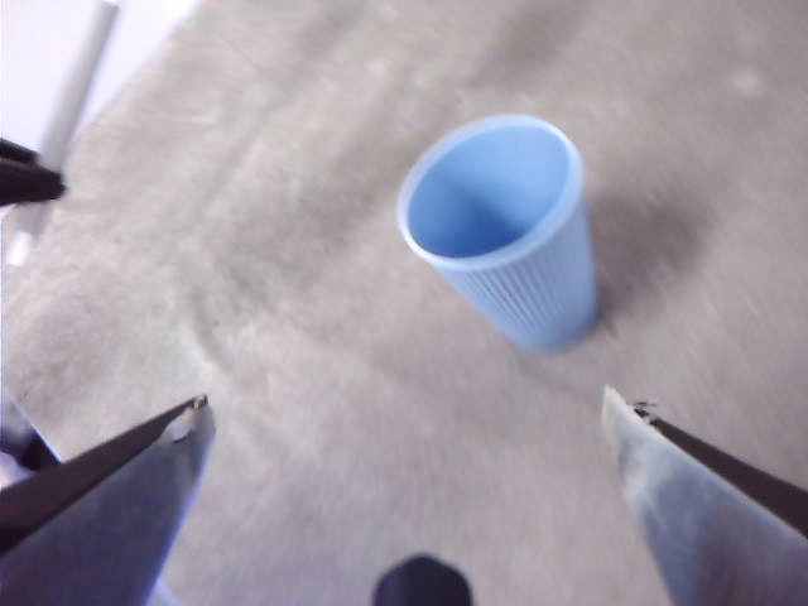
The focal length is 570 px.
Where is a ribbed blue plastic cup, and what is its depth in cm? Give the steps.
Position in the image: (493, 211)
Opposite edges: (482, 120), (505, 333)
Apparent span = √((505 - 482)² + (333 - 120)²) = 214 px
Actual span ≈ 10.8 cm
Distance from the camera = focal length · actual span / apparent span = 570 · 10.8 / 214 = 28.8 cm
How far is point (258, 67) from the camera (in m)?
0.630
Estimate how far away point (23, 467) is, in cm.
48.4
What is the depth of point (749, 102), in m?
0.342
